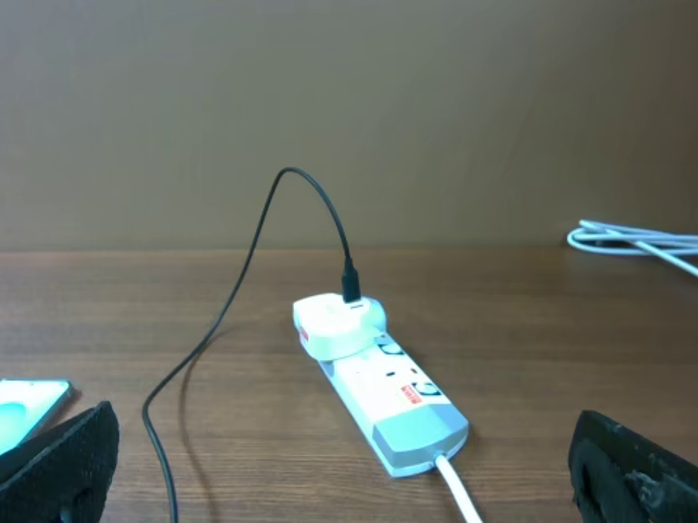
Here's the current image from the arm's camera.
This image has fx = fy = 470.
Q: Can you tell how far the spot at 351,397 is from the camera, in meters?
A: 0.354
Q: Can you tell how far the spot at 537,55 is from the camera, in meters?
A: 0.550
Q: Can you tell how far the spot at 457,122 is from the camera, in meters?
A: 0.583
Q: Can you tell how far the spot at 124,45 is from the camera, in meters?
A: 0.537
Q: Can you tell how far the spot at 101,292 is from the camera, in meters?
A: 0.534
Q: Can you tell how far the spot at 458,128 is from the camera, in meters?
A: 0.586
